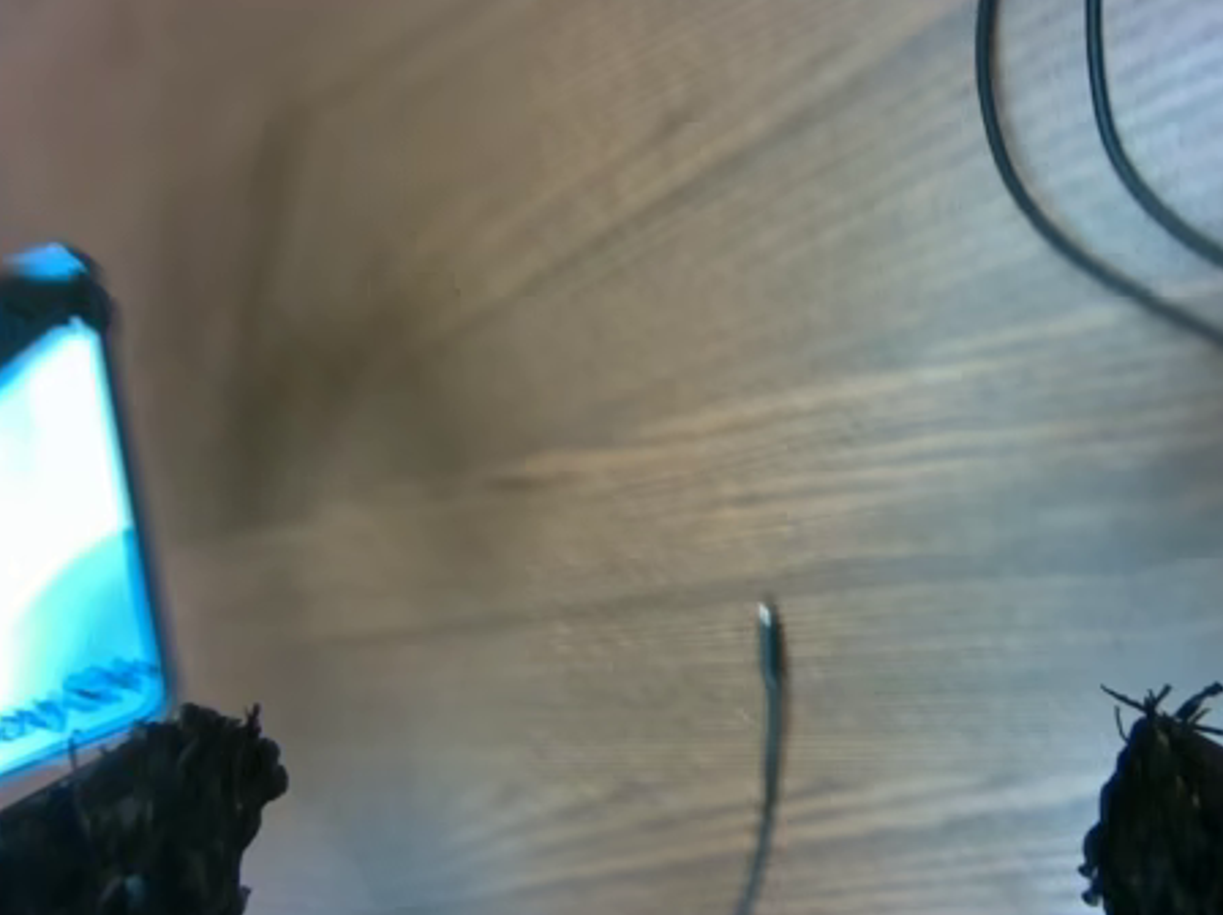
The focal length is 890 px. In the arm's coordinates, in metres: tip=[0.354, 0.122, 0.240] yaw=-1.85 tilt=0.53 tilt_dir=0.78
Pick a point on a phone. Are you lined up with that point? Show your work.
Phone: pixel (20, 559)
Going straight down, the gripper lands at: (1016, 424)
Gap right in the image ≈ -0.255 m
Gap up in the image ≈ -0.033 m
Image right, in the arm's axes = (cos(yaw), sin(yaw)) = (cos(-1.85), sin(-1.85)) = (-0.276, -0.961)
Image up, in the arm's axes = (-sin(yaw), cos(yaw)) = (0.961, -0.276)
Move = gap right * image right + gap up * image up = -0.255 * (-0.276, -0.961) + (-0.033) * (0.961, -0.276) = (0.039, 0.254) m
Target = tip + move = (0.354, 0.122) + (0.039, 0.254) = (0.393, 0.376) m
Distance to move = sqrt(0.039^2 + 0.254^2) = 0.257 m
Lined up (within 0.02 m)? 0.257 >= 0.02, so no
